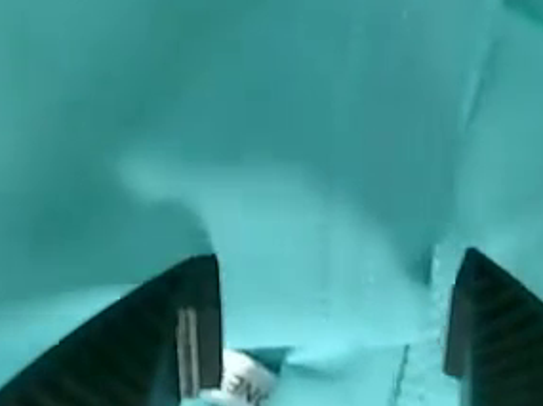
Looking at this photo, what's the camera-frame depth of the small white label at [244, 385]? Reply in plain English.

The depth of the small white label at [244, 385] is 137 millimeters.

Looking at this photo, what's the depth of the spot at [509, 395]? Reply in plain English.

The spot at [509, 395] has a depth from the camera of 99 millimeters.

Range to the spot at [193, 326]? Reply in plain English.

Along the camera's viewing axis, the spot at [193, 326] is 120 millimeters out.

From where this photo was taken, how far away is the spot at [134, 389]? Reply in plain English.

From the lens, the spot at [134, 389] is about 103 millimeters away.

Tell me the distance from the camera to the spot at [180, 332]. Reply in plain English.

The spot at [180, 332] has a depth from the camera of 119 millimeters.

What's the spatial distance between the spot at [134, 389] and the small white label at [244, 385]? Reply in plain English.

distance from the spot at [134, 389] to the small white label at [244, 385] is roughly 36 millimeters

